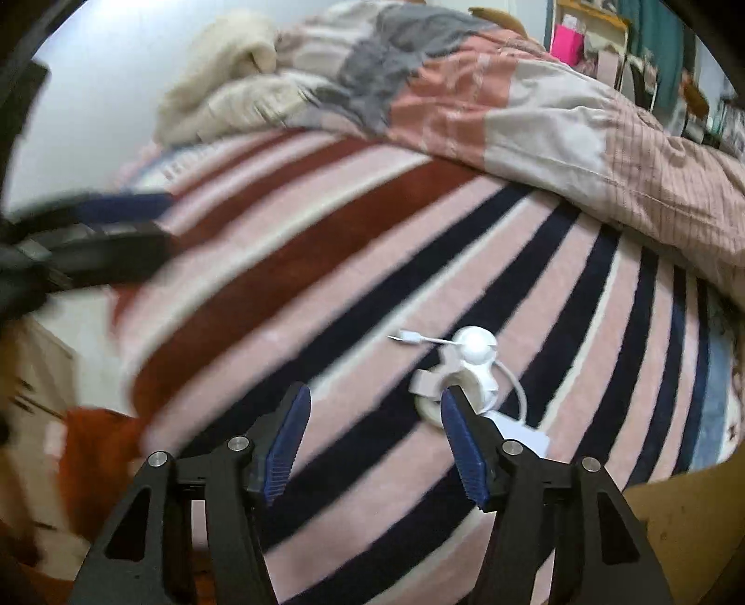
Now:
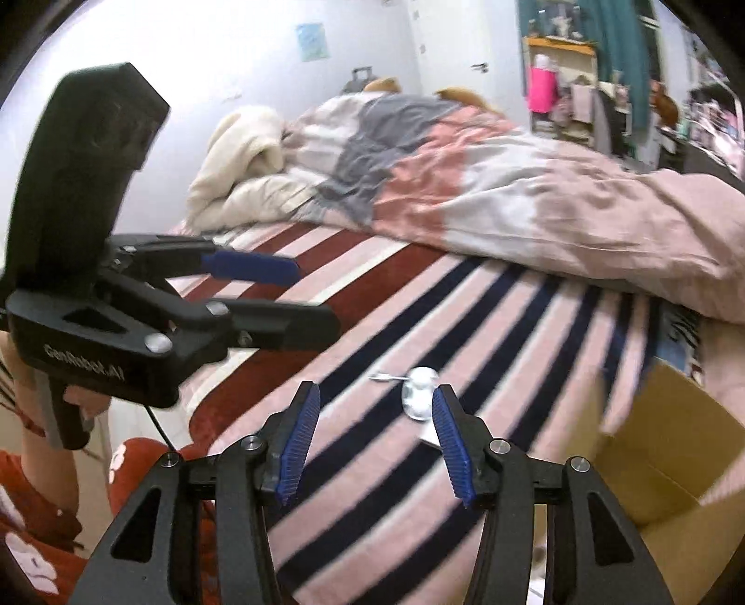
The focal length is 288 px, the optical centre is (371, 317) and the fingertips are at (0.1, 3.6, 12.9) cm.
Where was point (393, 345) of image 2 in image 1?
[422, 287]
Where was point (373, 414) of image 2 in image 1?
[395, 399]
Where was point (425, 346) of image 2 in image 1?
[473, 291]
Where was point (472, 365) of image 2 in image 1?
[540, 329]
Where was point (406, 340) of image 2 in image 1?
[443, 281]
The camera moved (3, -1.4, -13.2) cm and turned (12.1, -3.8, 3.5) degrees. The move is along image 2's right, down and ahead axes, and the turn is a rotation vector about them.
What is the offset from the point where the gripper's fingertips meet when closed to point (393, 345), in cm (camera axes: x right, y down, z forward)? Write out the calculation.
In image 1: (422, 287)
Lens distortion: small
Without the rotation = (422, 287) rotated by (-12.1, 3.8, -3.5) degrees = (442, 344)
Disparity in x = 442 - 393 = 49 px
Pixels from centre = 442 - 371 = 71 px
Depth = (focal length · move right - pixels from centre · move ahead) / disparity = (288 · 3 - 71 · (-13.2)) / 49 = (864 - (-937.2)) / 49 = 1801.2 / 49 = 36.8 cm
Right of the camera = (x - centre x) · depth / focal length = (393 - 371) · 36.8 / 288 = 2.8 cm
Down from the camera = (y - centre y) · depth / focal length = (345 - 317) · 36.8 / 288 = 3.6 cm
Offset = (right, down, depth) - fingertips = (2.8, 3.6, 36.8) - (0.1, 3.6, 12.9) = (2.7, 0.0, 23.9) cm
Between the fingers? no
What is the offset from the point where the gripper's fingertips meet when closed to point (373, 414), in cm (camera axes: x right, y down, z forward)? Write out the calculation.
In image 1: (395, 399)
Lens distortion: small
Without the rotation = (395, 399) rotated by (-12.1, 3.8, -3.5) degrees = (425, 469)
Disparity in y = 469 - 414 = 55 px
Pixels from centre = 469 - 317 = 152 px
Depth = (focal length · move down - pixels from centre · move ahead) / disparity = (288 · (-1.4) - 152 · (-13.2)) / 55 = (-403.2 - (-2006.4)) / 55 = 1603.2 / 55 = 29.1 cm
Right of the camera ≈ 0.1 cm
Down from the camera ≈ 10.2 cm
Offset = (right, down, depth) - fingertips = (0.1, 10.2, 29.1) - (0.1, 3.6, 12.9) = (0.0, 6.6, 16.2) cm
Between the fingers? no
